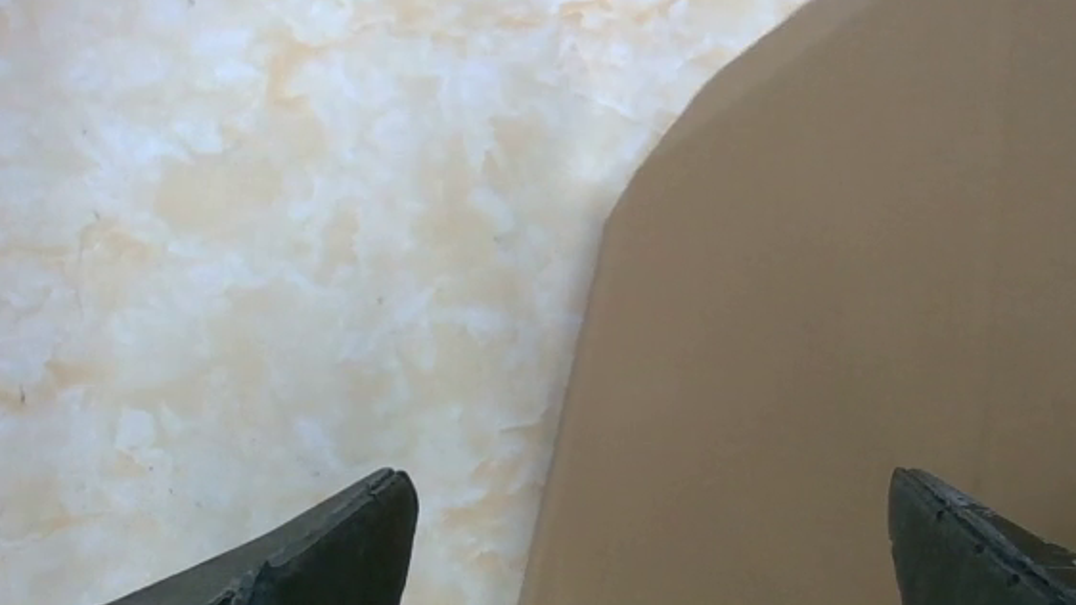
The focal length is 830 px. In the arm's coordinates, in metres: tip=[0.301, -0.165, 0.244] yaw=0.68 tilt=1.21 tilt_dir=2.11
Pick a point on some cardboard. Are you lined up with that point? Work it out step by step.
Cardboard: pixel (948, 265)
Spot straight below the gripper: (463, 586)
Error right in the picture ≈ 0.063 m
Error up in the picture ≈ 0.051 m
Picture right, in the arm's axes = (cos(yaw), sin(yaw)) = (cos(0.68), sin(0.68)) = (0.778, 0.629)
Picture up, in the arm's axes = (-sin(yaw), cos(yaw)) = (-0.629, 0.778)
Move = error right × picture right + error up × picture up = 0.063 × (0.778, 0.629) + 0.051 × (-0.629, 0.778) = (0.017, 0.079) m
Goal = tip + move = (0.301, -0.165) + (0.017, 0.079) = (0.318, -0.086) m
Length of the move = √(0.017² + 0.079²) = 0.081 m
Lined up (within 0.02 m)? 0.081 ≥ 0.02, so no
